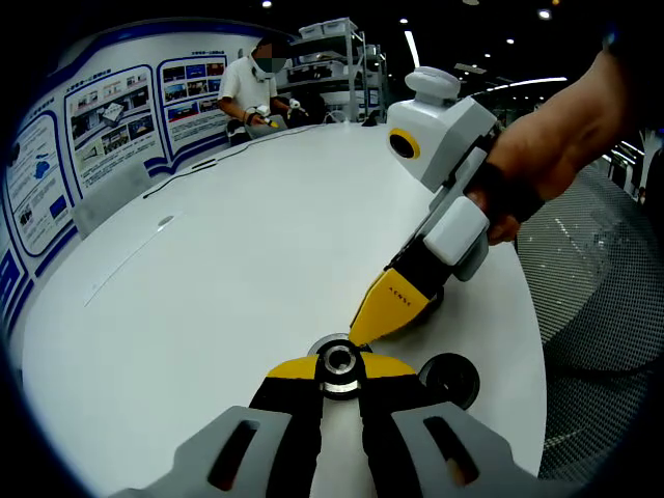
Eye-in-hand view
**Question:** How far does the camera sit from the table @ <208, 289>?
**Answer:** 0.202 m

**Question:** What's the straight distance from pixel <457, 112> over to the table @ <208, 289>?
**Answer:** 0.266 m

**Question:** Give me the range from the camera to pixel <333, 246>.
**Answer:** 0.246 m

**Question:** Between pixel <293, 176> and pixel <333, 246>, how far is it?
**Answer:** 0.278 m

